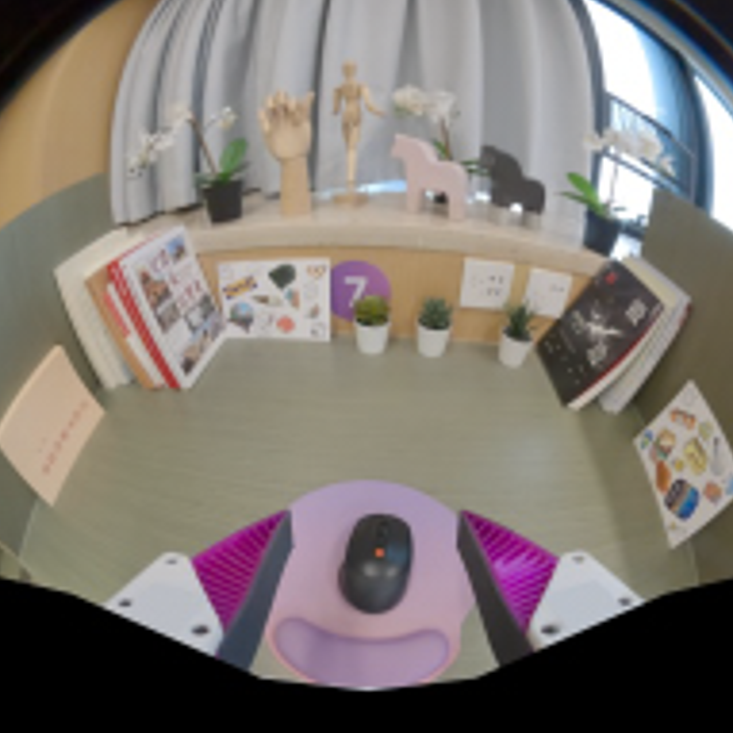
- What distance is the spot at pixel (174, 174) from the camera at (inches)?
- 25.6 inches
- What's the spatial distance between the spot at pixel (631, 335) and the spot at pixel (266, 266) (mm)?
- 612 millimeters
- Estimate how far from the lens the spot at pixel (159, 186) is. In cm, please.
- 73.5 centimeters
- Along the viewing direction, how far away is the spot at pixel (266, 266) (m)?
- 0.559 meters
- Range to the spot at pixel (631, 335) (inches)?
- 15.2 inches
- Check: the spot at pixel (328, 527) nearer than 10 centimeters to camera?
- no
